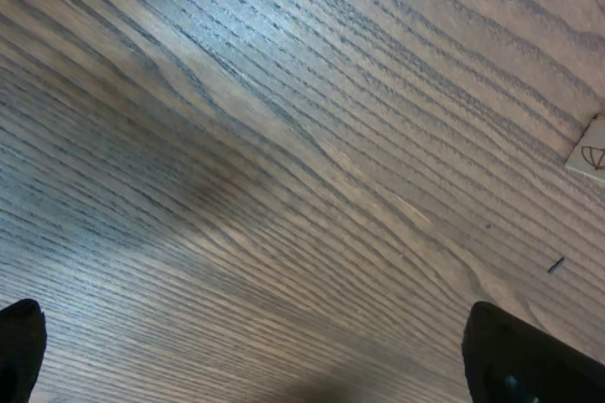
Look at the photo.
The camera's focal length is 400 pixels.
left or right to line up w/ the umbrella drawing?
Right, judging by the image.

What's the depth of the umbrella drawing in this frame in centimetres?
Depth: 20.1 cm.

